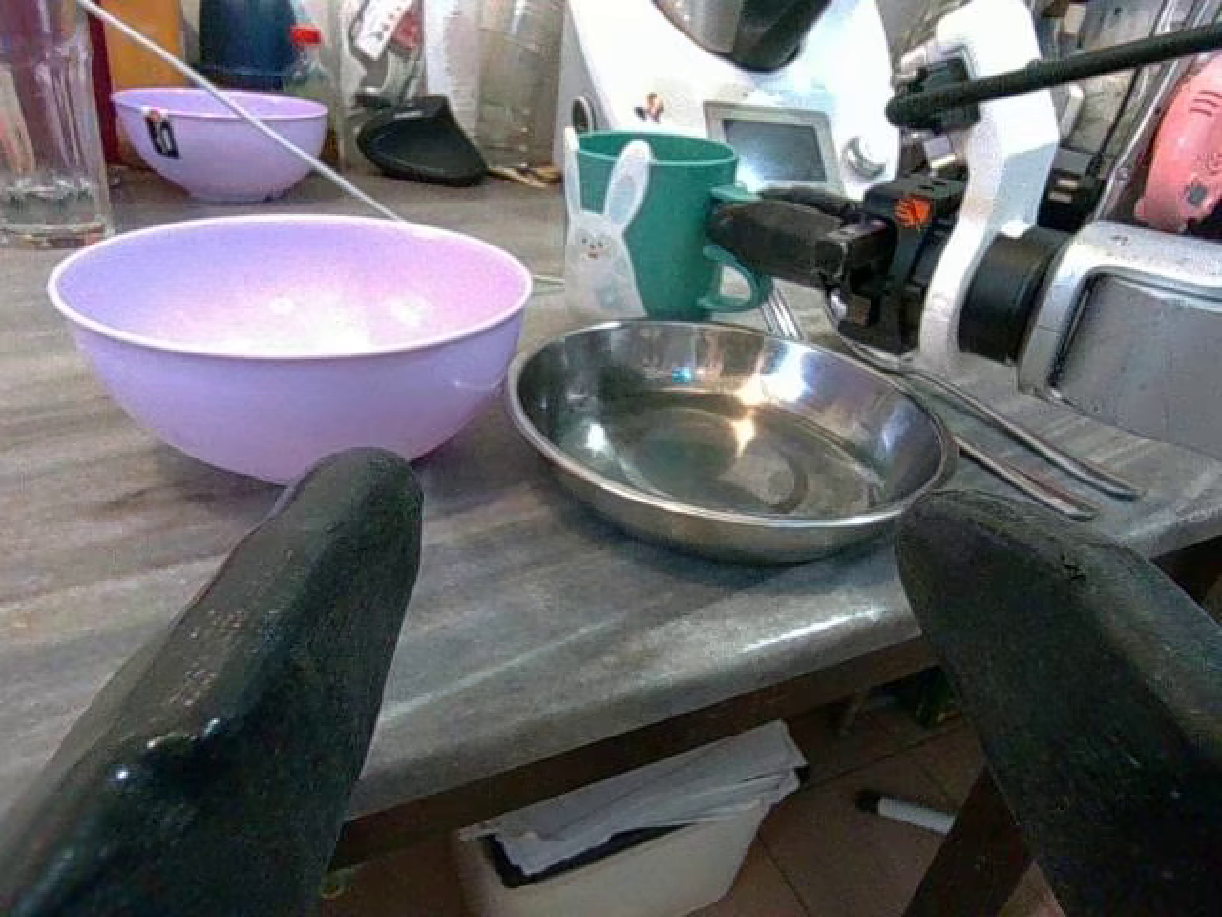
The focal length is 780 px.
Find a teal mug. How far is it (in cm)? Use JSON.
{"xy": [642, 190], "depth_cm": 33.4}
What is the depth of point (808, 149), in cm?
65.3
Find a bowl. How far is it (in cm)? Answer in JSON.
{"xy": [405, 304], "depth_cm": 30.9}
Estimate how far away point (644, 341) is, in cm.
32.9
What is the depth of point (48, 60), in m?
0.406
